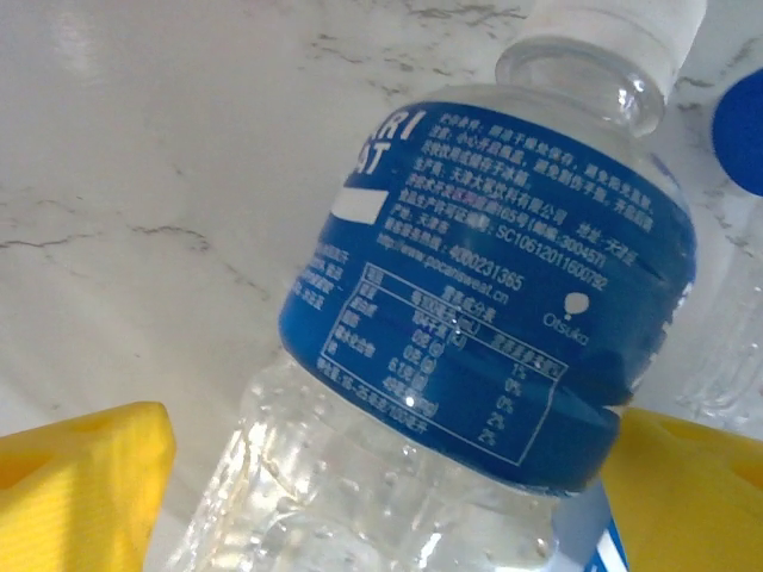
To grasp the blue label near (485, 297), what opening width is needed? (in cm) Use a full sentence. The blue label near (485, 297) is roughly 5.4 centimeters across.
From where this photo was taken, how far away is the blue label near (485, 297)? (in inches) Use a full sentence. The blue label near (485, 297) appears at a camera distance of 2.5 inches.
